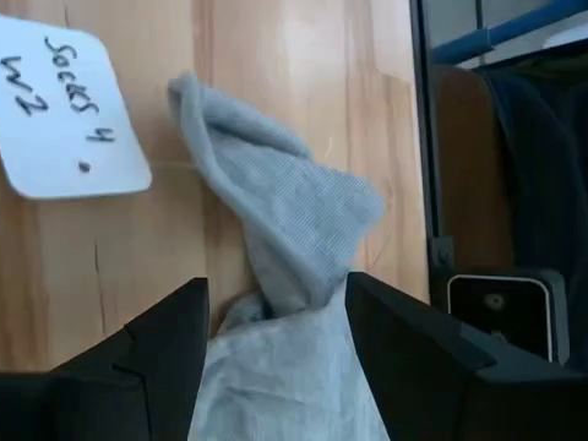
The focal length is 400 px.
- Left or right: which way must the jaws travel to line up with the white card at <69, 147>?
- Left
